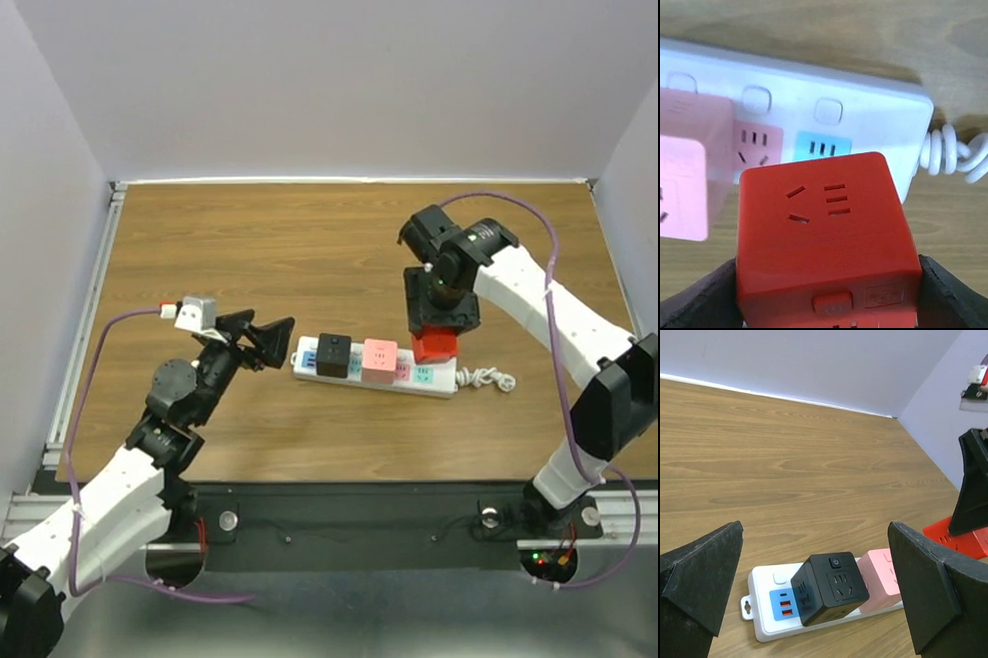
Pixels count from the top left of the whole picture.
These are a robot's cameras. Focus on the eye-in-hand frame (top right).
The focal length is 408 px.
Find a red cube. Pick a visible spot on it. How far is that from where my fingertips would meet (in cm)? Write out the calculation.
Where the fingertips would meet: pixel (831, 266), depth ≈ 14.9 cm
Red cube: pixel (824, 257), depth ≈ 12.9 cm
Forward = object depth − fingertip depth = 12.9 − 14.9 = -2.0 cm
Right of the fingertips ≈ -0.2 cm
Down from the fingertips ≈ -0.5 cm
Total distance = √(forward² + right² + down²) = √((-2.0)² + (-0.2)² + (-0.5)²) = 2.1 cm
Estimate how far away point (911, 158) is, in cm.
26.0
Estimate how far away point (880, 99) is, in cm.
23.9
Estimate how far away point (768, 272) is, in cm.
12.6
